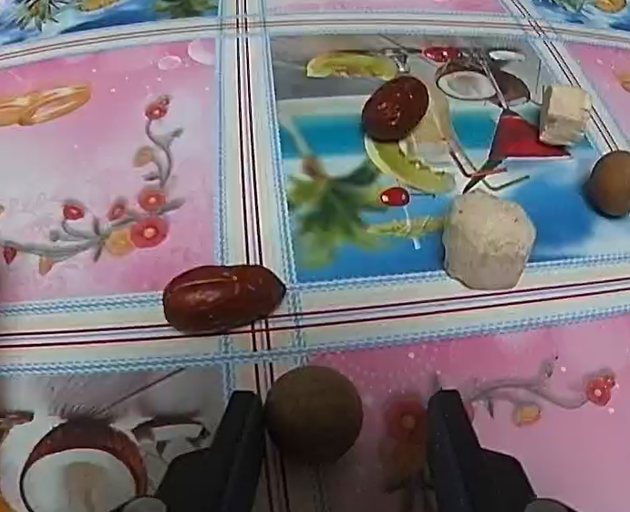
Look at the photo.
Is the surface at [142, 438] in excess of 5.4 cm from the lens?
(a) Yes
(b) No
a
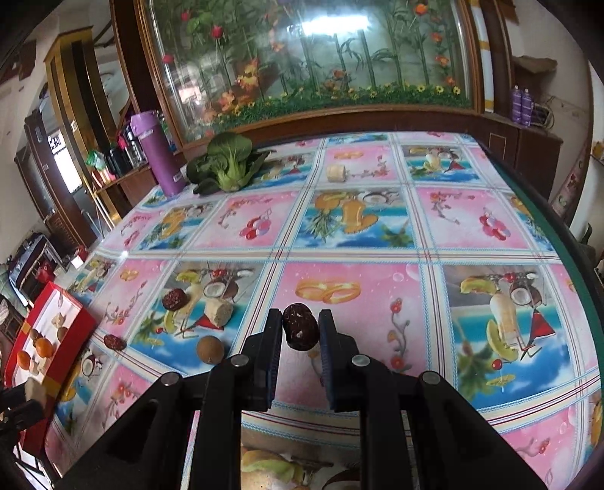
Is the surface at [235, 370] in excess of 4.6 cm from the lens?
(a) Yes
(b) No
a
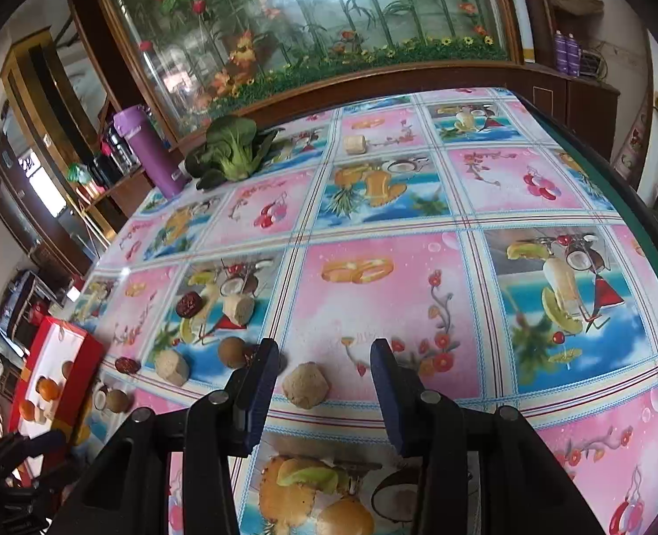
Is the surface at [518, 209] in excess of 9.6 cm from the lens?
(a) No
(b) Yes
b
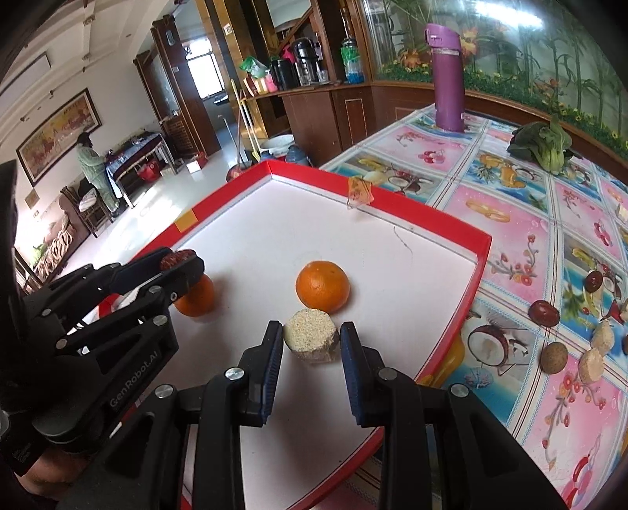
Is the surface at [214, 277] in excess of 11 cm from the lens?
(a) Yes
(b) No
a
